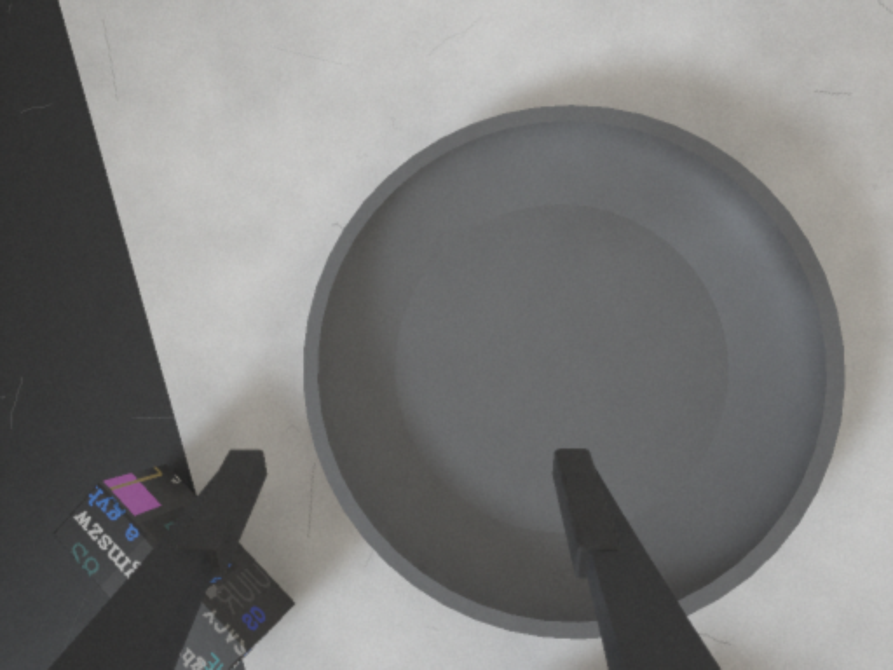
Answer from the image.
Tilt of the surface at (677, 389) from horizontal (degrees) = 0
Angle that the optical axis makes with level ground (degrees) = 82
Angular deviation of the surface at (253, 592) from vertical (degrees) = 0
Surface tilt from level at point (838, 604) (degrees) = 0
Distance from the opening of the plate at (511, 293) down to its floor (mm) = 16
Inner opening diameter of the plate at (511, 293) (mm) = 145
